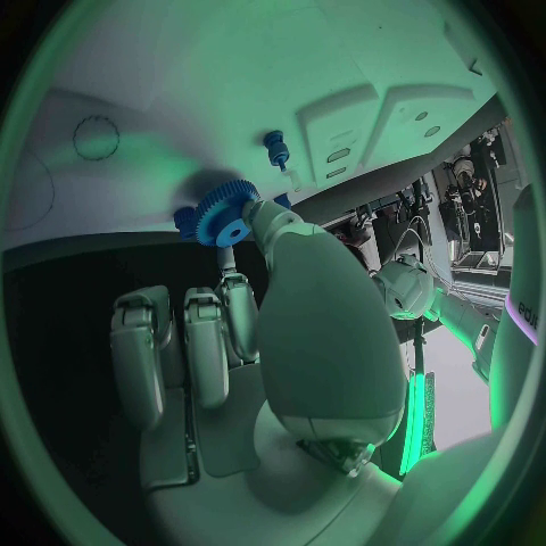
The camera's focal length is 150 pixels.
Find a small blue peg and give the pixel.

column 273, row 147

